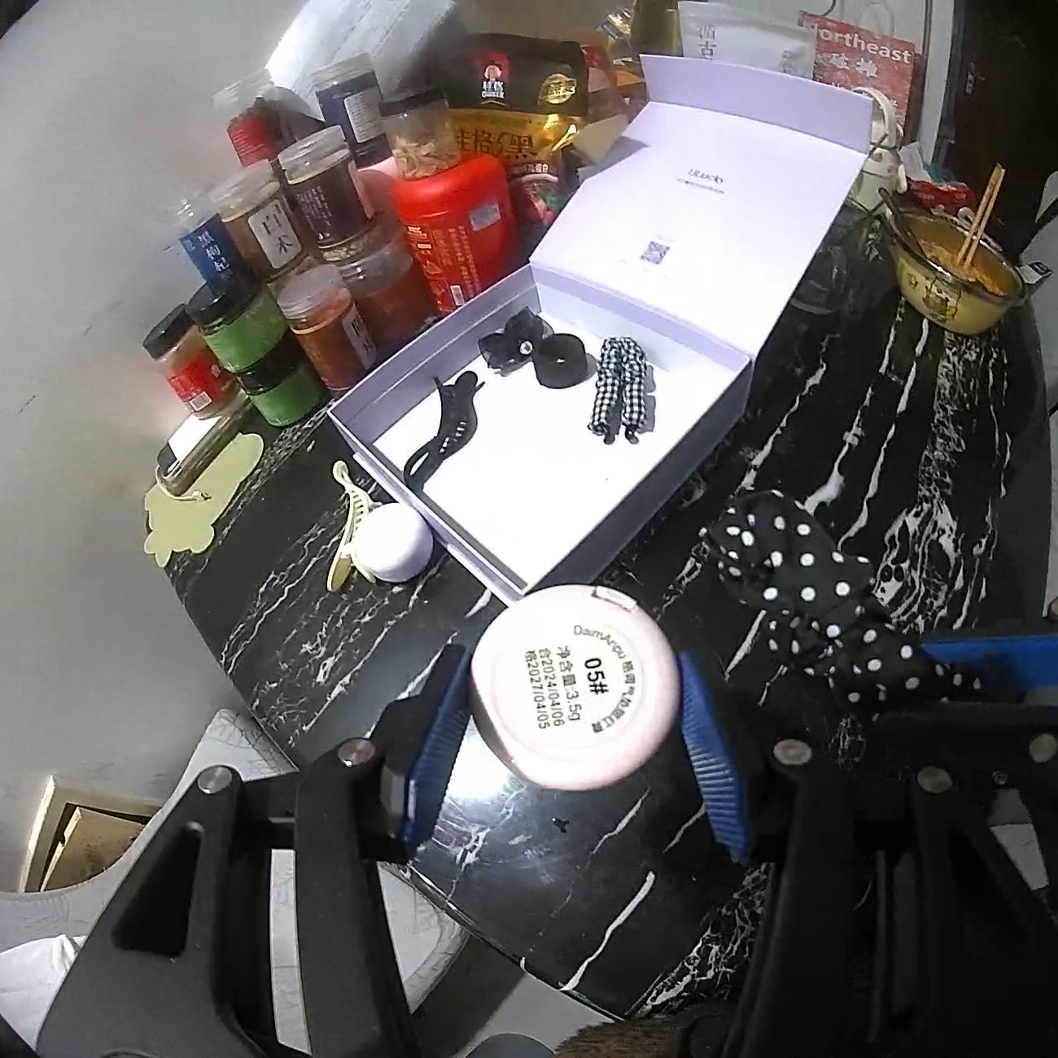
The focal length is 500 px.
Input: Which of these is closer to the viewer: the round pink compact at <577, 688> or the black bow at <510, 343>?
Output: the round pink compact
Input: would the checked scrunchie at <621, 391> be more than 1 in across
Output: yes
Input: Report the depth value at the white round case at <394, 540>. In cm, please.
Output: 30.5 cm
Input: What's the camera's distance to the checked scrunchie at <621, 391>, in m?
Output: 0.368 m
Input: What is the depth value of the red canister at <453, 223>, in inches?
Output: 13.4 in
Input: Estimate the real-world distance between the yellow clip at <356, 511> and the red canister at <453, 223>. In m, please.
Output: 0.244 m
